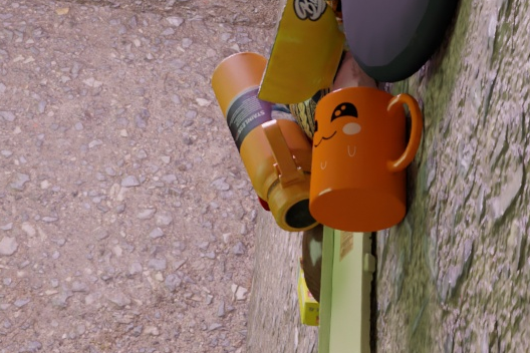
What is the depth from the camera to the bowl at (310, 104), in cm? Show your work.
Edge pixels: (332, 70), (308, 138)
True size across the view ~ 7.9 cm
Apparent size = sqrt((332 - 308)**2 + (138 - 70)**2) = 72 px
Focal length ~ 920 px
Distance from the camera = focal length * true size / apparent size = 920 * 7.9 / 72 = 100.9 cm
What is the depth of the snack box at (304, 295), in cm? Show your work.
Edge pixels: (303, 269), (307, 325)
True size across the view ~ 6.8 cm
Apparent size = sqrt((307 - 303)**2 + (325 - 269)**2) = 56 px
Distance from the camera = focal length * true size / apparent size = 920 * 6.8 / 56 = 111.7 cm
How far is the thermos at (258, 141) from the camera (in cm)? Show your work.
Edge pixels: (235, 53), (308, 229)
True size across the view ~ 21.1 cm
Apparent size = sqrt((308 - 235)**2 + (229 - 53)**2) = 191 px
Distance from the camera = focal length * true size / apparent size = 920 * 21.1 / 191 = 101.6 cm
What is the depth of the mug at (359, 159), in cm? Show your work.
Edge pixels: (365, 86), (365, 232)
True size across the view ~ 11.9 cm
Apparent size = 232 - 86 = 146 px
Distance from the camera = focal length * true size / apparent size = 920 * 11.9 / 146 = 75.0 cm
